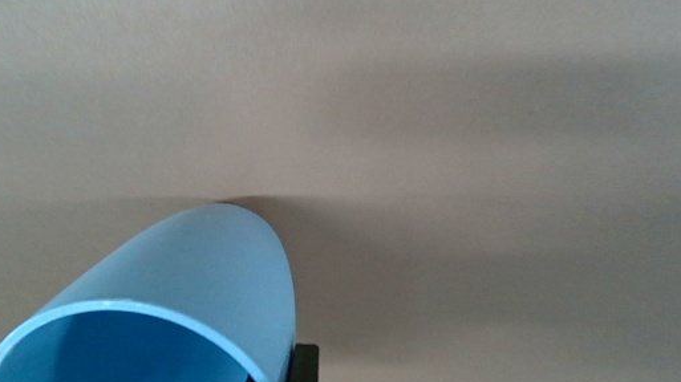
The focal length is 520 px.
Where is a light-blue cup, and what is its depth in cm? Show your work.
Pixel: (183, 313)
Edge pixels: (19, 327), (288, 358)
Span in pixels = sqrt((288 - 19)^2 + (358 - 327)^2) = 271 px
Physical span ≈ 6.7 cm
Distance = focal length * physical span / span in pixels = 520 * 6.7 / 271 = 12.9 cm
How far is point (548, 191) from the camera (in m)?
0.220
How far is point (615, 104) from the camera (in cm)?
20.6
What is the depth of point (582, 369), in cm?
24.7
